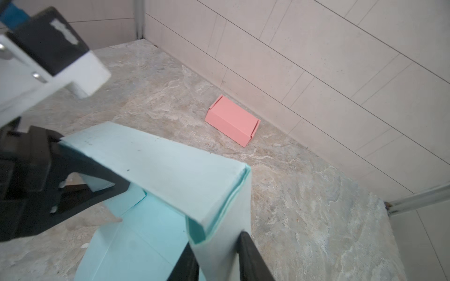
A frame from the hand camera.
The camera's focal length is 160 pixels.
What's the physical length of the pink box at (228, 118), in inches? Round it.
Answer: approximately 6 in
